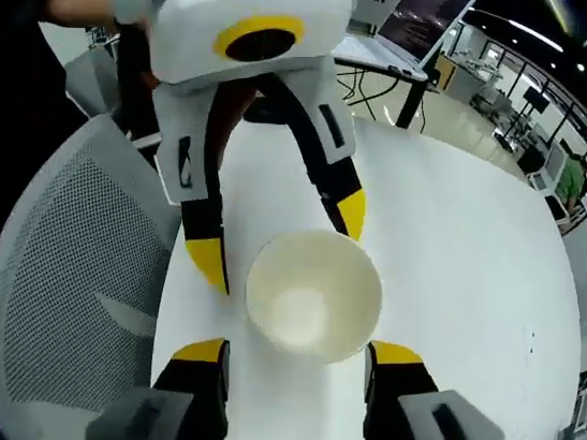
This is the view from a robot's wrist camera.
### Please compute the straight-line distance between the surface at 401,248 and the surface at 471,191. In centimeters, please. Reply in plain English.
Between the surface at 401,248 and the surface at 471,191, the distance is 27.4 cm.

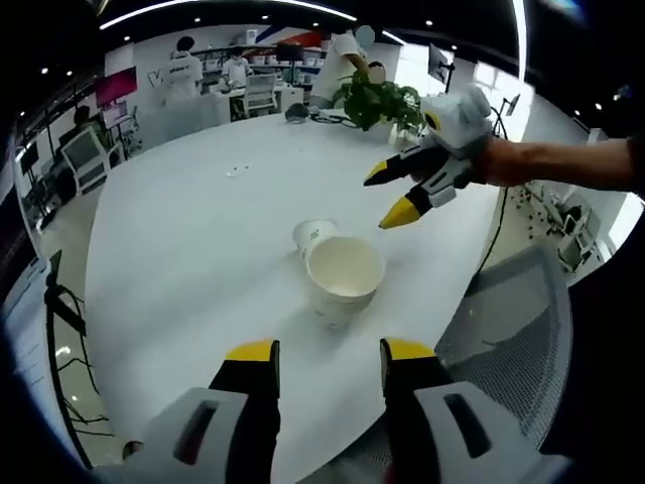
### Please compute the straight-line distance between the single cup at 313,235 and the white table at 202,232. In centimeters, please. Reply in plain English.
Between the single cup at 313,235 and the white table at 202,232, the distance is 22.9 cm.

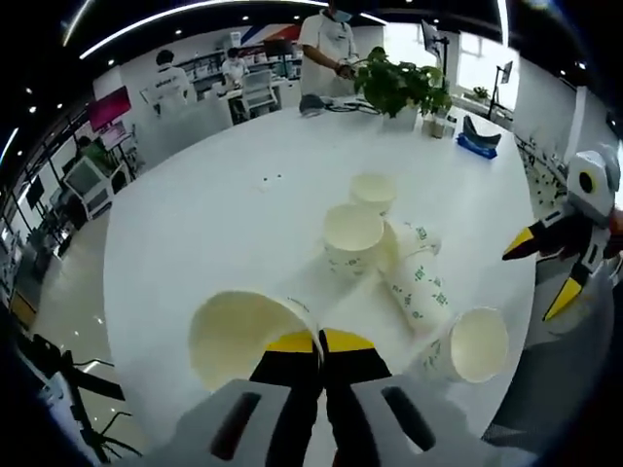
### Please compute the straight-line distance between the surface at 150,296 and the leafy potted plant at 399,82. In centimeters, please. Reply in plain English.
Between the surface at 150,296 and the leafy potted plant at 399,82, the distance is 85.6 cm.

